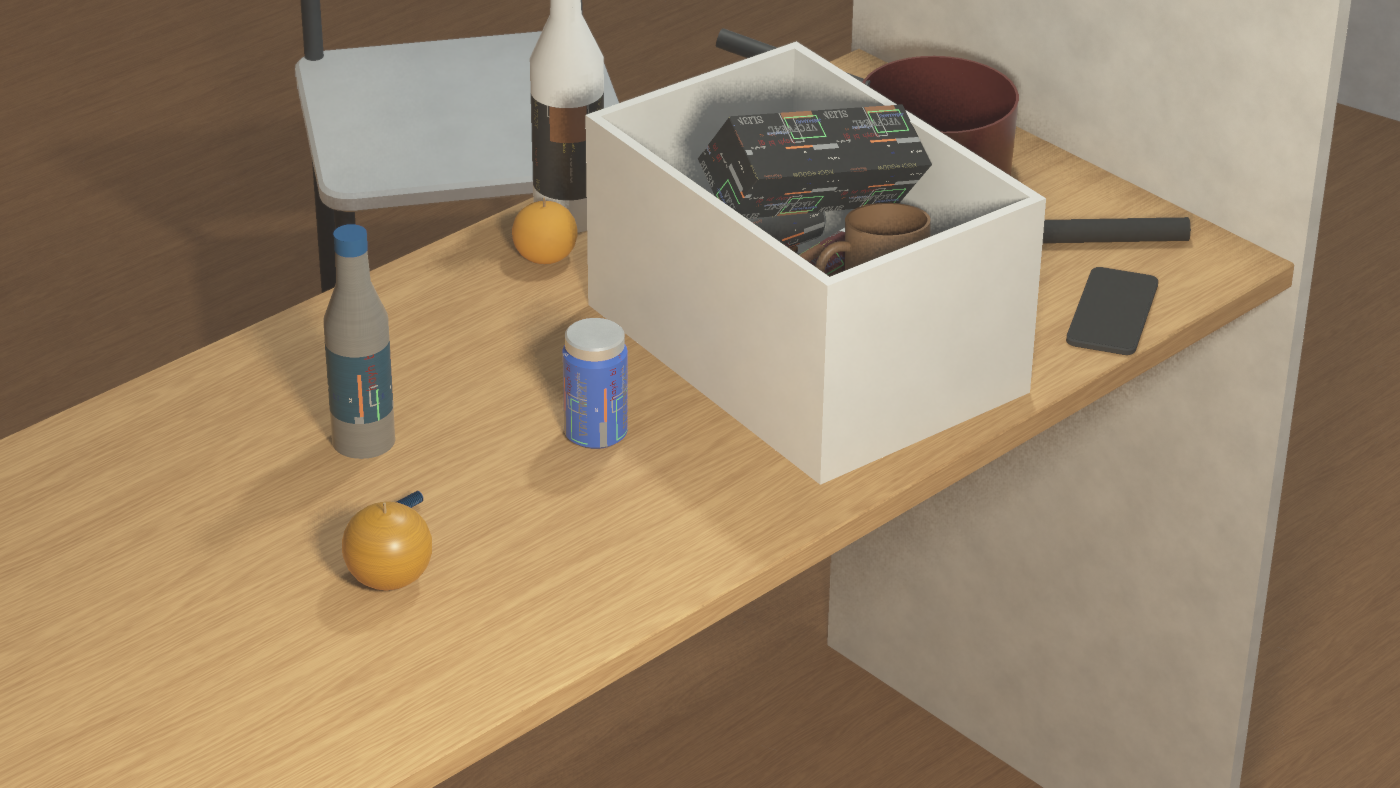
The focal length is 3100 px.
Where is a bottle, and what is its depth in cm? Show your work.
Pixel: (358, 354)
Opposite edges: (325, 343), (389, 339)
Size in the image = √((389 − 325)² + (343 − 339)²) = 64 px
Physical size ≈ 5.9 cm
Distance from the camera = focal length × physical size ÷ size in the image = 3100 × 5.9 ÷ 64 = 285.8 cm
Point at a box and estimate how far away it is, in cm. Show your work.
Pixel: (814, 160)
Opposite edges: (703, 170), (926, 153)
Size in the image = √((926 − 703)² + (170 − 153)²) = 224 px
Physical size ≈ 22.4 cm
Distance from the camera = focal length × physical size ÷ size in the image = 3100 × 22.4 ÷ 224 = 310.0 cm
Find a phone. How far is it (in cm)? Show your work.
Pixel: (1112, 311)
Opposite edges: (1080, 299), (1145, 321)
Size in the image = √((1145 − 1080)² + (321 − 299)²) = 69 px
Physical size ≈ 7.0 cm
Distance from the camera = focal length × physical size ÷ size in the image = 3100 × 7.0 ÷ 69 = 314.5 cm
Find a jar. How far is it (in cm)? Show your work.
Pixel: (595, 383)
Opposite edges: (595, 318), (595, 448)
Size in the image = 448 − 318 = 130 px
Physical size ≈ 12.4 cm
Distance from the camera = focal length × physical size ÷ size in the image = 3100 × 12.4 ÷ 130 = 295.7 cm
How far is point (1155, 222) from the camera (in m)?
3.24
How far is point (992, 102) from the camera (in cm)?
337.9
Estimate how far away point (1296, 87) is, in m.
3.12
